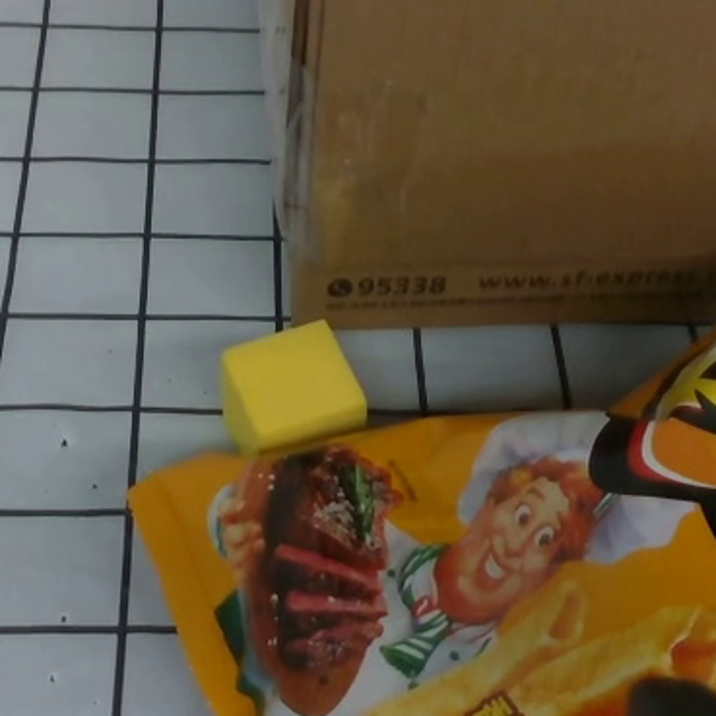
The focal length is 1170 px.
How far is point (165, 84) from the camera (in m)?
0.498
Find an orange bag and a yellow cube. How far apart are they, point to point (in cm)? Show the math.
Orange bag: pixel (493, 569), depth ≈ 29.3 cm
Yellow cube: pixel (292, 385), depth ≈ 36.1 cm
Gap in the image plane ≈ 7.0 cm
Depth gap = 36.1 - 29.3 = 6.8 cm
Straight-line distance = √(gap in the image plane² + depth gap²) = √(7.0² + 6.8²) = 9.8 cm
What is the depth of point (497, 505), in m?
0.305
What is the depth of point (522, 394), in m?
0.406
